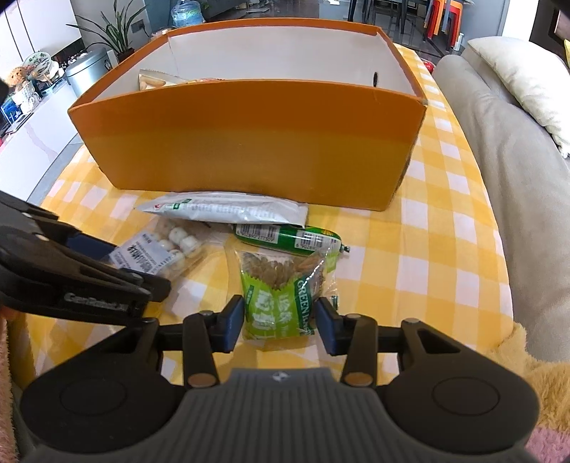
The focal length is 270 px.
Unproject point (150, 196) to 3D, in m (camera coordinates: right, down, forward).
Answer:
(-0.133, -0.045, 0.248)

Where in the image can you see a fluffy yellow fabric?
(527, 363)

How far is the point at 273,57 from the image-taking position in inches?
11.75

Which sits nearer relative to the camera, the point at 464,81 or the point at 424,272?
the point at 424,272

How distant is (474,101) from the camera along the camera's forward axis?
448 mm

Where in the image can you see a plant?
(114, 36)

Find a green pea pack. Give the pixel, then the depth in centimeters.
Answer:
(281, 295), 13.7 centimeters

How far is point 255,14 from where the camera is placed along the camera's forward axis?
2253mm

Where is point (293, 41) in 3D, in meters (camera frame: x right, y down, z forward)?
(0.015, -0.256, 0.275)

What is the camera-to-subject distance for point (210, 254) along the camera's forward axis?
0.21 m

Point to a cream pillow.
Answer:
(527, 78)

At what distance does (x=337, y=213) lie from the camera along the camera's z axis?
22.6 centimetres

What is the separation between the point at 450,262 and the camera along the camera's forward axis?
0.640 feet

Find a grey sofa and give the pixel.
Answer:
(516, 171)

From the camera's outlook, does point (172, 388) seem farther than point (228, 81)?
No

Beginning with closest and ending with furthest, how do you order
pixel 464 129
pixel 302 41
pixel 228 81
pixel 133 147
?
pixel 228 81 → pixel 133 147 → pixel 302 41 → pixel 464 129

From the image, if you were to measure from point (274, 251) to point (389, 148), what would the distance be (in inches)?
4.50

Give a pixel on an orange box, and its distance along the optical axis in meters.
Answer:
(249, 142), 0.183 meters

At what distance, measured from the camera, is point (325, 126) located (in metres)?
0.16

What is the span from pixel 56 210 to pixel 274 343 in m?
0.31

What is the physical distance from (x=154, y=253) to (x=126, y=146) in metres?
0.10

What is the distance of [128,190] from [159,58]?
196 millimetres

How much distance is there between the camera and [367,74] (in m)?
0.29
